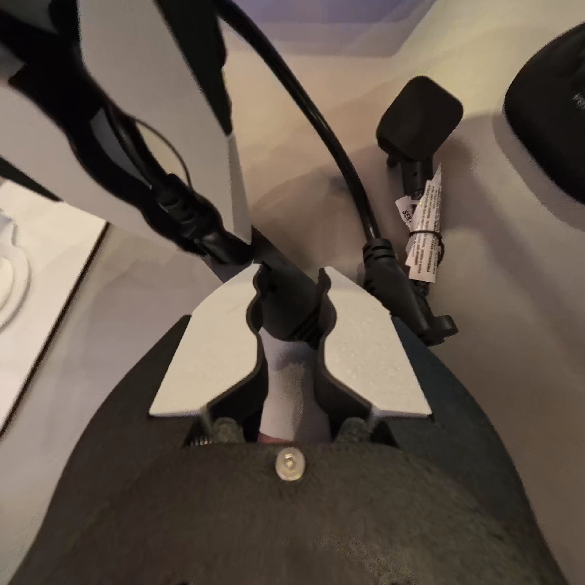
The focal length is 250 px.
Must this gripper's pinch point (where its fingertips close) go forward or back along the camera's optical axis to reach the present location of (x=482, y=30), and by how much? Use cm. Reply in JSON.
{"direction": "forward", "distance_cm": 3.6}

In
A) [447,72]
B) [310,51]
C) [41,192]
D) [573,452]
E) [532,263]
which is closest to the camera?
[41,192]

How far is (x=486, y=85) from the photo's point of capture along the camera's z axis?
0.168m

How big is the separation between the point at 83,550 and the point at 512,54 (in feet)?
0.996

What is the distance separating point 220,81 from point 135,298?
0.167m

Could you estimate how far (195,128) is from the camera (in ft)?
0.268

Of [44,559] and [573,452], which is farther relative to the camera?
[573,452]

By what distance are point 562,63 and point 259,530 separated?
0.252 metres

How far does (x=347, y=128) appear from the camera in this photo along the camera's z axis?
18.5 cm

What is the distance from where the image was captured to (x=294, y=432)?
0.461 feet

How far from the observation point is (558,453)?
113mm

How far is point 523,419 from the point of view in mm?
119

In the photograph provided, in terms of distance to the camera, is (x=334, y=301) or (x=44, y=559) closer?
(x=44, y=559)

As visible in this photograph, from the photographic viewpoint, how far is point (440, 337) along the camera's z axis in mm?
109

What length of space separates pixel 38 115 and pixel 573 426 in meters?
0.239

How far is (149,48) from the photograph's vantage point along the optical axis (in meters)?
0.064

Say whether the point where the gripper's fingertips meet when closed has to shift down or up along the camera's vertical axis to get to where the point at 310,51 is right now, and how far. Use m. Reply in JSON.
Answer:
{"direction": "up", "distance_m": 0.198}

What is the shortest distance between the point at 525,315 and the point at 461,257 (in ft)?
0.142

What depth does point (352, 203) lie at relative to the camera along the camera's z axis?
16.9 centimetres

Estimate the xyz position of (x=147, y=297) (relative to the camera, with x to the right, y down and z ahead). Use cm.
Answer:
(-11.1, 0.4, 18.7)

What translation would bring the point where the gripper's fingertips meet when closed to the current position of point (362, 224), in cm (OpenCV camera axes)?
(4.6, -3.4, 2.1)

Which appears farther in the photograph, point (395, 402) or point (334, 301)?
point (334, 301)

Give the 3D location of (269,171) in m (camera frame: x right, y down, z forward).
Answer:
(-0.018, -0.094, 0.191)

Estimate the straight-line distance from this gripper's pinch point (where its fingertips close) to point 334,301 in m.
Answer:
0.048

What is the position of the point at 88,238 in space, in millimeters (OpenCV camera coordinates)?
(-176, -46, 211)

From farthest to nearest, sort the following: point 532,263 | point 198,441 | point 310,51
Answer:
point 310,51, point 532,263, point 198,441

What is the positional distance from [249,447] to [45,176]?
11.2cm
